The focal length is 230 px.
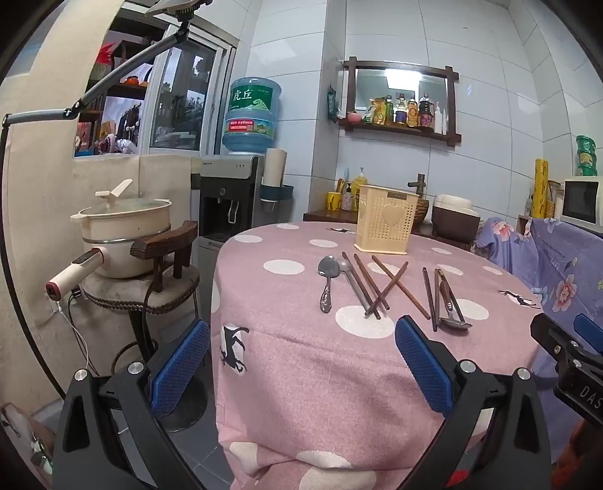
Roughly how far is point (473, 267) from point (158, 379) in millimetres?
663

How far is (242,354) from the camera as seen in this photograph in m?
0.231

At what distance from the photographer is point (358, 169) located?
1356mm

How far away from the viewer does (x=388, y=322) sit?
24.8cm

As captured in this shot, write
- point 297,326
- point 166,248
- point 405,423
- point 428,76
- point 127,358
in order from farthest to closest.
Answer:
point 428,76 > point 127,358 > point 166,248 > point 297,326 > point 405,423

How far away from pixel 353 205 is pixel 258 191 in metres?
0.582

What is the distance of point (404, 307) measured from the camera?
28.6cm

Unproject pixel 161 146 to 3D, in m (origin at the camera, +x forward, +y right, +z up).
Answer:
(0.843, -0.652, 0.495)

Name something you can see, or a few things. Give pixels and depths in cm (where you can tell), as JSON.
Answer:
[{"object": "water dispenser", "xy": [234, 196]}, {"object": "cream perforated utensil holder", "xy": [385, 219], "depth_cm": 50.5}, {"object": "cream pot", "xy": [124, 230], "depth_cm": 40.9}]

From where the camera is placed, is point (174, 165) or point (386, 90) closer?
point (174, 165)

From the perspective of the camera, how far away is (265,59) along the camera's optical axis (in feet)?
3.303

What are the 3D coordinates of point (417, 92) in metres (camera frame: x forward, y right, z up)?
(1.064, 0.729, 1.013)

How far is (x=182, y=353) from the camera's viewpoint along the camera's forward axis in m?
0.078

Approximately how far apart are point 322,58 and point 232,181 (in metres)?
0.819

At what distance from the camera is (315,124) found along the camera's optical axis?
1.012m

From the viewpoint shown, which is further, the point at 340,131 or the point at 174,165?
the point at 340,131

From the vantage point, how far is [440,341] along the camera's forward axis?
0.693 feet

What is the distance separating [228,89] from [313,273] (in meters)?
1.217
